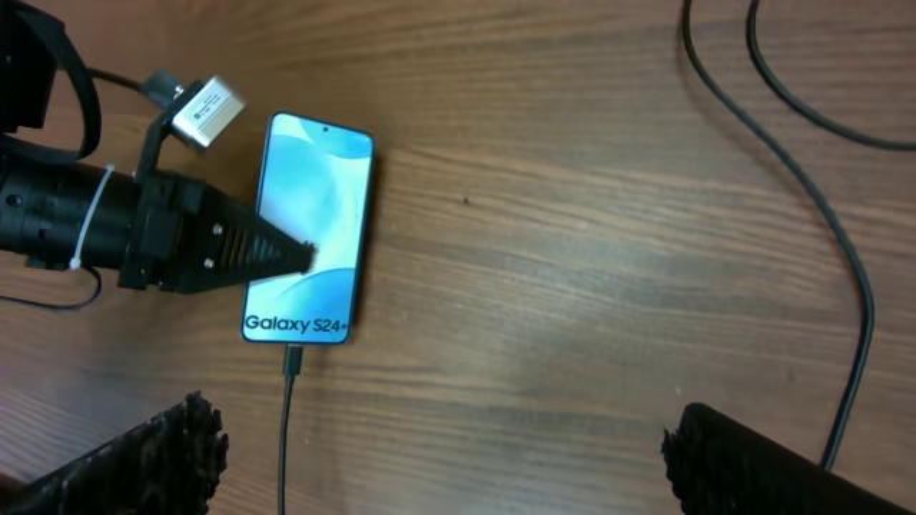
How far is the fingertip position from the phone @ (317,166)? Tell me briefly. I'd put it at 27.8cm.
